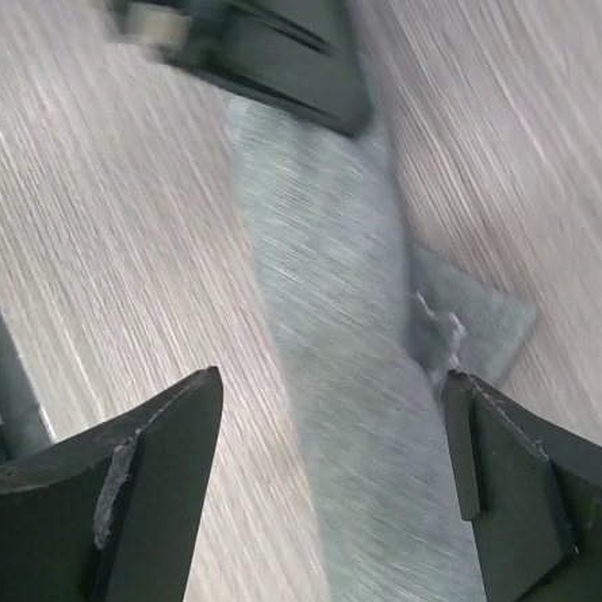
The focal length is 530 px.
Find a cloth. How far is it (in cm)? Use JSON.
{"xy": [372, 318], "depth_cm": 22.2}
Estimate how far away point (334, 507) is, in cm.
20.9
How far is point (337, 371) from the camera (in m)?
0.221
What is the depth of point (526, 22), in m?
0.223
